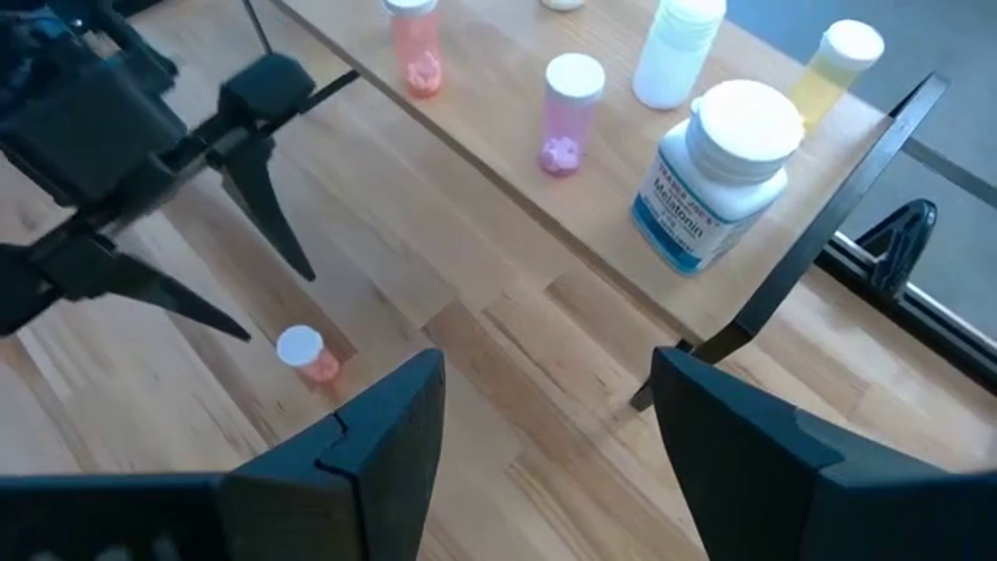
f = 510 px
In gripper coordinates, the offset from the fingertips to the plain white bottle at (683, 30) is 8 cm right, 9 cm up and 18 cm forward.
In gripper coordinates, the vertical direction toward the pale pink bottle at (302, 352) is down.
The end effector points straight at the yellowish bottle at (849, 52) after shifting 15 cm right and 7 cm up.
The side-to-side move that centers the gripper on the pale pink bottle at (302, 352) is 14 cm left.
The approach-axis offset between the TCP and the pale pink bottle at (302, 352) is 19 cm.
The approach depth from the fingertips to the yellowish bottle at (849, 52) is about 16 cm.
